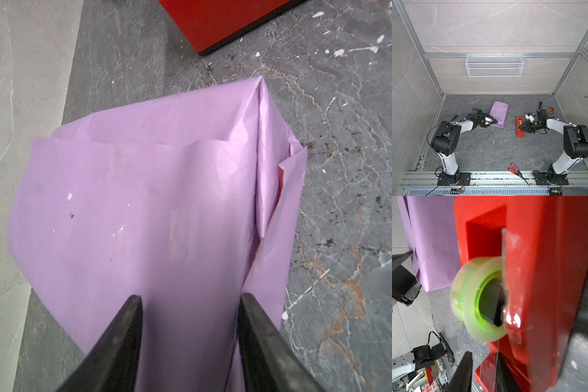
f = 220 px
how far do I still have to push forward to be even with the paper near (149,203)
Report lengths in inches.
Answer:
approx. 1.2 in
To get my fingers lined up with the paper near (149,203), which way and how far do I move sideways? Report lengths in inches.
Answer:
left: 0.7 in
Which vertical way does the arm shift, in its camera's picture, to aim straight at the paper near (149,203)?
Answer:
up
